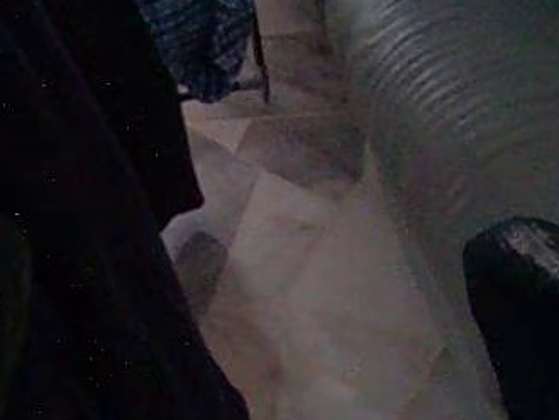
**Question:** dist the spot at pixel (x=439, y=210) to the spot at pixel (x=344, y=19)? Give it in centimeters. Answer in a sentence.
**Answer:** The 3D distance between the spot at pixel (x=439, y=210) and the spot at pixel (x=344, y=19) comes to 32.0cm.

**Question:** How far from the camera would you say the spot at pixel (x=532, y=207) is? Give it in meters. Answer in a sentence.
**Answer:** The depth of the spot at pixel (x=532, y=207) is 0.496m.

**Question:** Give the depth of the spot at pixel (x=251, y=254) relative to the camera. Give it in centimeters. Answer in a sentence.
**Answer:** Along the camera's viewing axis, the spot at pixel (x=251, y=254) is 103.3cm out.

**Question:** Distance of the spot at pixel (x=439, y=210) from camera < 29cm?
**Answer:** Nope

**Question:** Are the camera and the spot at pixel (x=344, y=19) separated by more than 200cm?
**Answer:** Nope

